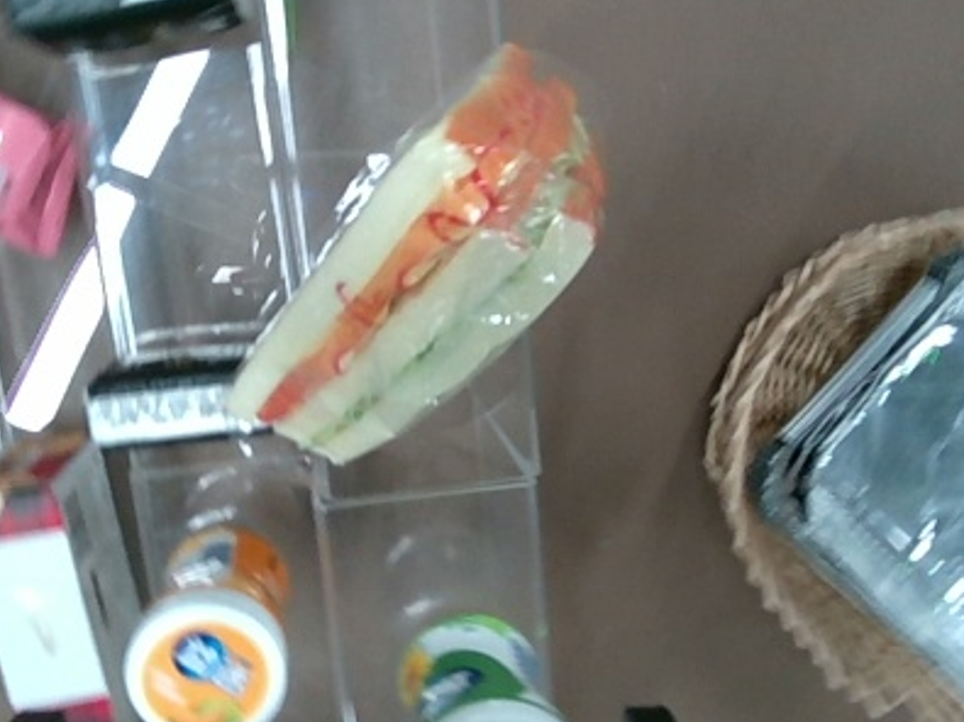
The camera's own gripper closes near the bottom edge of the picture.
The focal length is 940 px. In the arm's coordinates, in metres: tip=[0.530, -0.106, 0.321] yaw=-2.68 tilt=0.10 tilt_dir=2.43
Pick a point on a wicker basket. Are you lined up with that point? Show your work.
Wicker basket: at (833, 301)
Spot straight below the gripper: (365, 450)
Gap right in the picture: about 0.221 m
Gap up in the picture: about 0.025 m
Picture right, in the arm's axes = (cos(yaw), sin(yaw)) = (cos(-2.68), sin(-2.68)) = (-0.895, -0.445)
Picture up, in the arm's axes = (-sin(yaw), cos(yaw)) = (0.445, -0.895)
Move = gap right * picture right + gap up * picture up = 0.221 * (-0.895, -0.445) + 0.025 * (0.445, -0.895) = (-0.187, -0.121) m
New position = tip + move = (0.530, -0.106) + (-0.187, -0.121) = (0.343, -0.227) m
Distance to move = sqrt((-0.187)^2 + (-0.121)^2) = 0.223 m
Lined up (within 0.02 m)? 0.223 >= 0.02, so no
